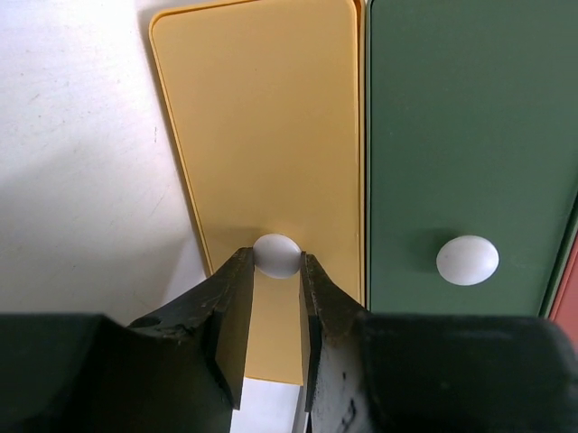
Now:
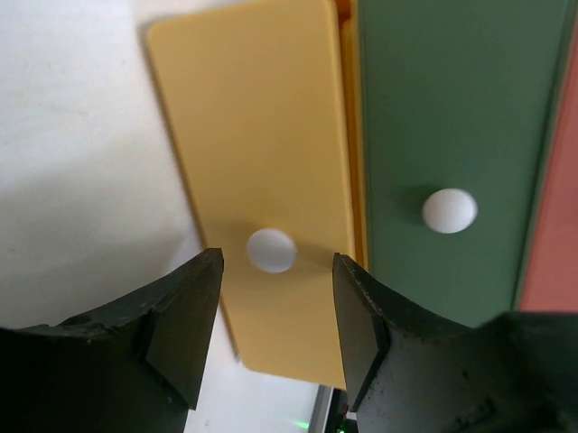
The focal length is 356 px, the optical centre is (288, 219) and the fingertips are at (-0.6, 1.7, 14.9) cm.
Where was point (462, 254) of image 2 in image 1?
[476, 306]
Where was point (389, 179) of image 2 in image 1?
[397, 222]
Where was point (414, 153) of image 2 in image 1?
[430, 194]
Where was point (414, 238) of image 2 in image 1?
[426, 288]
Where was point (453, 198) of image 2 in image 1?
[473, 246]
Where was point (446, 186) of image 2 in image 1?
[465, 232]
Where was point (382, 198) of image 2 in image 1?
[387, 244]
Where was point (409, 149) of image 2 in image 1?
[423, 189]
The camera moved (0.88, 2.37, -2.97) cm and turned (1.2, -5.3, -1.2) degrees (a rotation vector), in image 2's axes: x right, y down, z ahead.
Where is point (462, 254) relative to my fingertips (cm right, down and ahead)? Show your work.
Match in image 1: (476, 306)
Lens distortion: small
Corrected for the turn = (476, 306) rotated by (-1.2, 5.3, 1.2) degrees = (520, 324)
Shift in y = 324 - 254 = 70 px
Pixels from centre = 324 - 219 = 105 px
Depth = (focal length · move down - pixels from centre · move ahead) / shift = (356 · 2.37 - 105 · (-2.97)) / 70 = (843.72 - (-311.85)) / 70 = 1155.57 / 70 = 16.5 cm
Right of the camera = (x - centre x) · depth / focal length = (462 - 288) · 16.5 / 356 = 8.1 cm
Down from the camera = (y - centre y) · depth / focal length = (254 - 219) · 16.5 / 356 = 1.6 cm
Offset = (right, down, depth) - fingertips = (8.1, 1.6, 16.5) - (-0.6, 1.7, 14.9) = (8.7, -0.1, 1.6) cm
Would closing now pinch that exact spot? no
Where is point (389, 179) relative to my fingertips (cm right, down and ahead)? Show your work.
Match in image 1: (397, 222)
Lens distortion: small
Corrected for the turn = (397, 222) rotated by (-1.2, 5.3, 1.2) degrees = (434, 232)
Shift in y = 232 - 179 = 53 px
Pixels from centre = 232 - 219 = 13 px
Depth = (focal length · move down - pixels from centre · move ahead) / shift = (356 · 2.37 - 13 · (-2.97)) / 53 = (843.72 - (-38.61)) / 53 = 882.33 / 53 = 16.6 cm
Right of the camera = (x - centre x) · depth / focal length = (389 - 288) · 16.6 / 356 = 4.7 cm
Down from the camera = (y - centre y) · depth / focal length = (179 - 219) · 16.6 / 356 = -1.9 cm
Offset = (right, down, depth) - fingertips = (4.7, -1.9, 16.6) - (-0.6, 1.7, 14.9) = (5.3, -3.6, 1.7) cm
Would closing now pinch that exact spot? no
